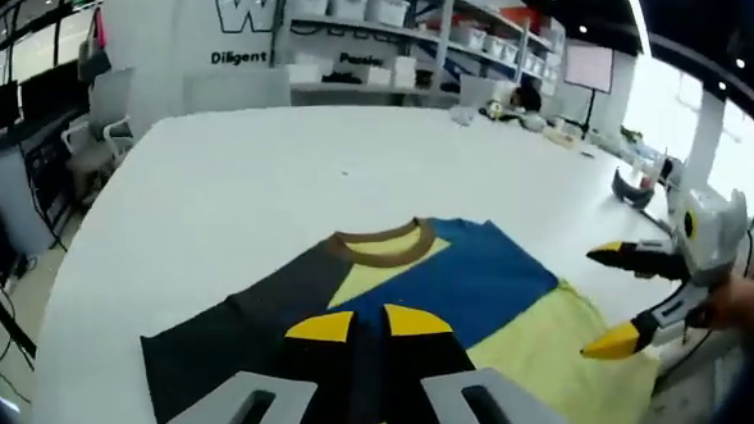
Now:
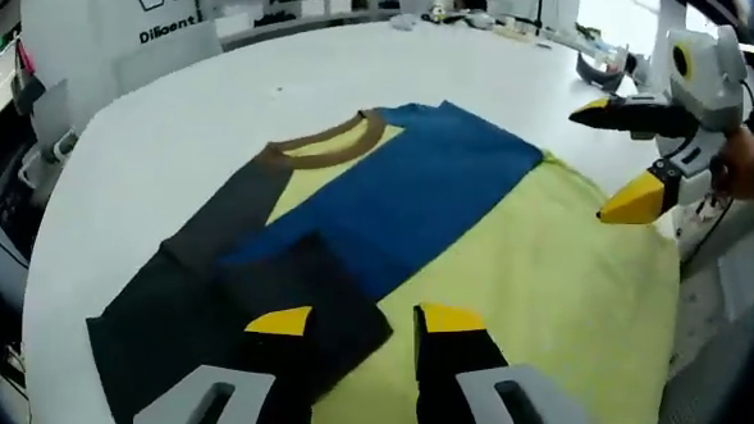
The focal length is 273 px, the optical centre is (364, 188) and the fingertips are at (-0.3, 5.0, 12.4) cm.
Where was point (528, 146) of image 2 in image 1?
[547, 274]
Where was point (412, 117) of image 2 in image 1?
[459, 232]
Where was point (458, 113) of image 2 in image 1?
[497, 234]
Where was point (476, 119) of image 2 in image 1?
[510, 243]
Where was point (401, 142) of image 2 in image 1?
[446, 256]
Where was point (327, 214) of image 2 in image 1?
[378, 310]
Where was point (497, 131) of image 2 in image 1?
[524, 256]
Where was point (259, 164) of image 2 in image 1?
[325, 251]
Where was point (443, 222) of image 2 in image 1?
[466, 331]
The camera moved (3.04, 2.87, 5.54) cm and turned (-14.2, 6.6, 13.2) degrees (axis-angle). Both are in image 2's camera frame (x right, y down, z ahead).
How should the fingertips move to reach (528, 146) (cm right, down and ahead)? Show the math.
Match in image 1: (547, 274)
Lens distortion: too large to triangulate
Estimated depth ≈ 25.9 cm
Right of the camera ≈ 18.0 cm
Down from the camera ≈ -4.6 cm
From the fingertips = (right, down, depth) - fingertips = (18.0, -4.6, 25.9) - (-0.3, 5.0, 12.4) = (18.3, -9.6, 13.5) cm
Would the fingertips close on that exact spot? no
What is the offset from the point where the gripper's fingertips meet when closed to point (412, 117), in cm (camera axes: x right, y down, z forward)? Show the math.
Match in image 1: (459, 232)
Lens distortion: too large to triangulate
Estimated depth ≈ 31.5 cm
Right of the camera ≈ 5.7 cm
Down from the camera ≈ -8.5 cm
From the fingertips = (right, down, depth) - fingertips = (5.7, -8.5, 31.5) - (-0.3, 5.0, 12.4) = (6.0, -13.5, 19.1) cm
Would the fingertips close on that exact spot? no
